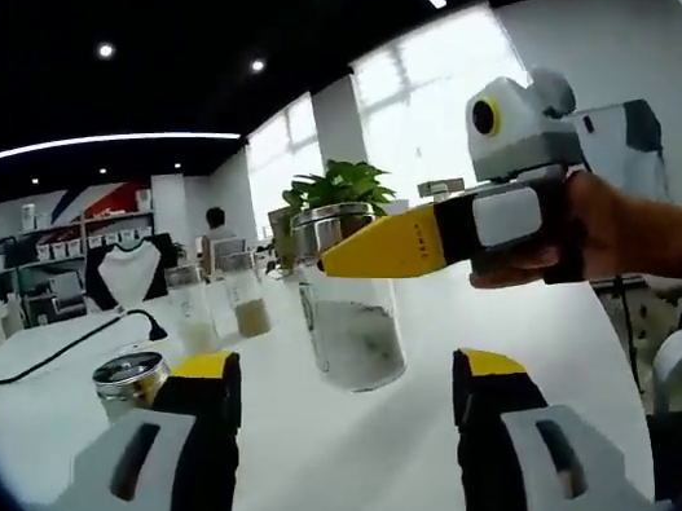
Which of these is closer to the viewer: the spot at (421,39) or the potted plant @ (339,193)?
The closer one is the potted plant @ (339,193).
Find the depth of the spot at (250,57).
Its depth is about 7.7 ft.
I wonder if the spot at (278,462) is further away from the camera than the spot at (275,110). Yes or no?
No.
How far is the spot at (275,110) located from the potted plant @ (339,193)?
Close to 11.0 ft.
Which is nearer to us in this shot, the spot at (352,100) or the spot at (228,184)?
Going with the spot at (352,100).
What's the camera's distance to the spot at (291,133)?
Its depth is about 11.0 ft.
